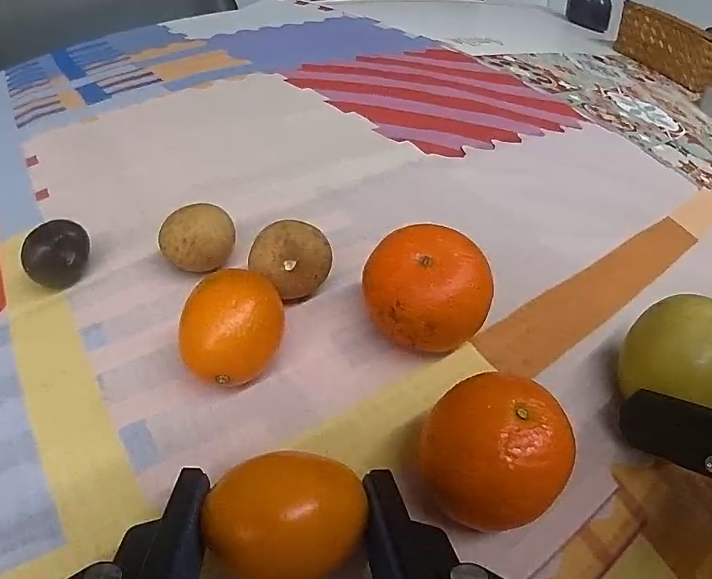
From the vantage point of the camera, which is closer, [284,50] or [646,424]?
[646,424]

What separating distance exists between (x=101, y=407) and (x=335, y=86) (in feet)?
0.929

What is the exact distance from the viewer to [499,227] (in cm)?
22.2

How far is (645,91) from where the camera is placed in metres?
0.500

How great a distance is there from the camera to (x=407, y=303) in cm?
14.5

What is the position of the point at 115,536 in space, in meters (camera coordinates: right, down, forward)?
(-0.060, 0.062, 0.106)

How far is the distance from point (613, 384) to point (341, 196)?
0.460 ft

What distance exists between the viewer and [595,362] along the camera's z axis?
0.168m

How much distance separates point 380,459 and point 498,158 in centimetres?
20.3

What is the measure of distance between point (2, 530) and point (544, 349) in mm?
183

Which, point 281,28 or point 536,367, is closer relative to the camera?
point 536,367

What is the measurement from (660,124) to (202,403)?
48.2cm

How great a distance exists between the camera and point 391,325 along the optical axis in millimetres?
151

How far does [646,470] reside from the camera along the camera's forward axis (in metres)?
0.137

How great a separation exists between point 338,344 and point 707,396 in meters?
0.121

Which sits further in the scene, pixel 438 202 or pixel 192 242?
pixel 438 202

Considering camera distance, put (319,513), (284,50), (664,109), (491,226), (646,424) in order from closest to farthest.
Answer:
(319,513)
(646,424)
(491,226)
(284,50)
(664,109)

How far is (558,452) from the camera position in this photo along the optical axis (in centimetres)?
10.7

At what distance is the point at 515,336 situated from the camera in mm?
173

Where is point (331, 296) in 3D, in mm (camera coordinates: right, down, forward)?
(-9, 2, 178)

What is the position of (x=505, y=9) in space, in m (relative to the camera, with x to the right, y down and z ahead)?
(0.276, -0.498, 0.765)

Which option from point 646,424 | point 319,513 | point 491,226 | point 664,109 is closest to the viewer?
point 319,513

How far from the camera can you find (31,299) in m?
0.165
